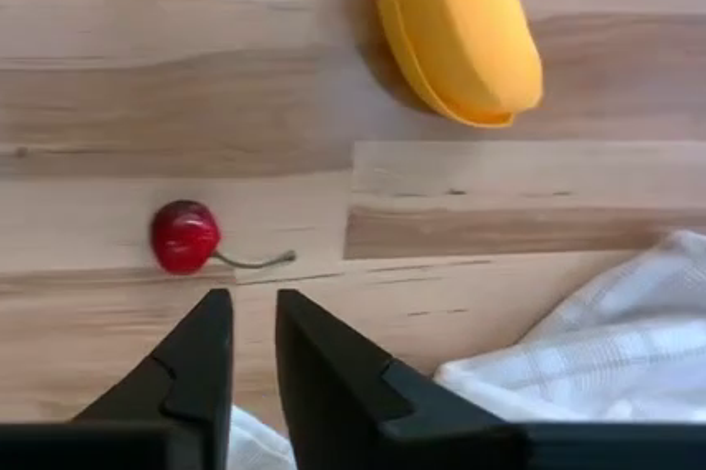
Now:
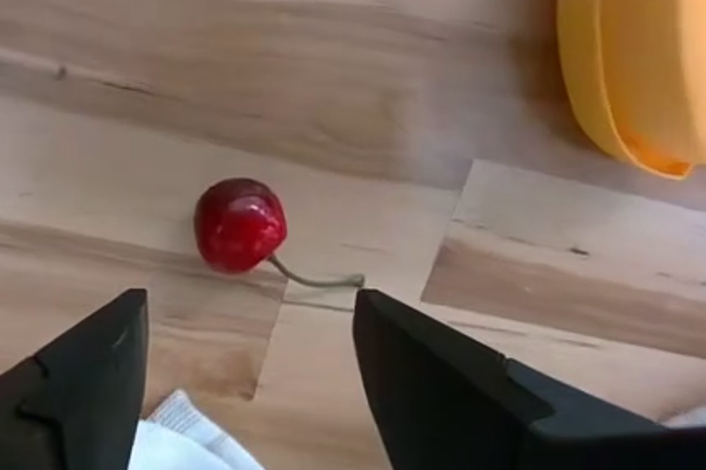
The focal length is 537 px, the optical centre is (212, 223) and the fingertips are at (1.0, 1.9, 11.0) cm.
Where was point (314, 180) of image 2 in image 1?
[239, 187]
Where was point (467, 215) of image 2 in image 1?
[362, 185]
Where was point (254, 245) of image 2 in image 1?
[199, 249]
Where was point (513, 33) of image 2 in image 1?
[359, 42]
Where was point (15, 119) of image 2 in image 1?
out of view
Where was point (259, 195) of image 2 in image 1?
[193, 211]
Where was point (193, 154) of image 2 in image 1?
[138, 189]
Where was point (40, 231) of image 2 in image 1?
[32, 275]
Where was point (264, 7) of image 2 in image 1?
[163, 67]
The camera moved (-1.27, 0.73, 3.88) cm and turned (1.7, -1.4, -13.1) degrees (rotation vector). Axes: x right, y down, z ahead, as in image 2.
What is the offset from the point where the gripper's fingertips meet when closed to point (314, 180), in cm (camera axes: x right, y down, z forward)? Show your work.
Same point in image 1: (239, 187)
Lens distortion: small
Corrected for the turn = (239, 187) rotated by (-1.7, 1.4, 13.1) degrees = (258, 211)
Disparity in x = 258 − 314 = -56 px
Pixels from centre = 258 − 212 = 46 px
Depth = (focal length × move right − pixels from centre × move ahead) / disparity = (537 × (-1.27) − 46 × 3.88) / (-56) = (-681.99 − 178.48) / (-56) = -860.47 / (-56) = 15.4 cm
Right of the camera = (x − centre x) × depth / focal length = (314 − 212) × 15.4 / 537 = 2.9 cm
Down from the camera = (y − centre y) × depth / focal length = (180 − 223) × 15.4 / 537 = -1.2 cm
Offset = (right, down, depth) − fingertips = (2.9, -1.2, 15.4) − (1.0, 1.9, 11.0) = (1.9, -3.1, 4.4) cm
Between the fingers? no
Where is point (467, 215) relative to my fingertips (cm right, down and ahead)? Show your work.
Same point in image 1: (362, 185)
Lens distortion: small
Corrected for the turn = (362, 185) rotated by (-1.7, 1.4, 13.1) degrees = (379, 237)
Disparity in x = 379 − 467 = -88 px
Pixels from centre = 379 − 212 = 167 px
Depth = (focal length × move right − pixels from centre × move ahead) / disparity = (537 × (-1.27) − 167 × 3.88) / (-88) = (-681.99 − 647.96) / (-88) = -1329.95 / (-88) = 15.1 cm
Right of the camera = (x − centre x) × depth / focal length = (467 − 212) × 15.1 / 537 = 7.2 cm
Down from the camera = (y − centre y) × depth / focal length = (215 − 223) × 15.1 / 537 = -0.2 cm
Offset = (right, down, depth) − fingertips = (7.2, -0.2, 15.1) − (1.0, 1.9, 11.0) = (6.2, -2.1, 4.1) cm
Between the fingers? no
